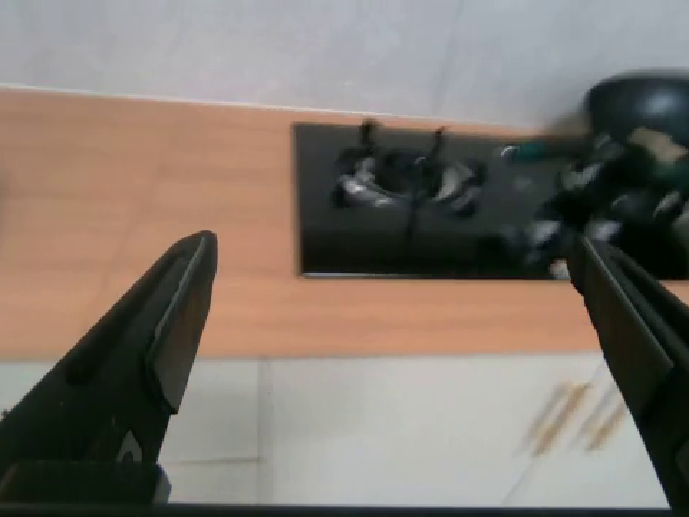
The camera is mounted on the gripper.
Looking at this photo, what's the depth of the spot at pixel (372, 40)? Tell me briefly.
The depth is 828 millimeters.
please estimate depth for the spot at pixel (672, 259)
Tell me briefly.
610 millimeters or so.
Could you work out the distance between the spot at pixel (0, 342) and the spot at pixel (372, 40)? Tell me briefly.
Approximately 711 millimeters.
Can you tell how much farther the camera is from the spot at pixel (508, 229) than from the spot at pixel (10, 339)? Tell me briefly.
The gap is 216 millimeters.
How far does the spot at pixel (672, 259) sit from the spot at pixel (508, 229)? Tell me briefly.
It comes to 223 millimeters.
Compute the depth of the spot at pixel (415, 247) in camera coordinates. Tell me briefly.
Around 574 millimeters.
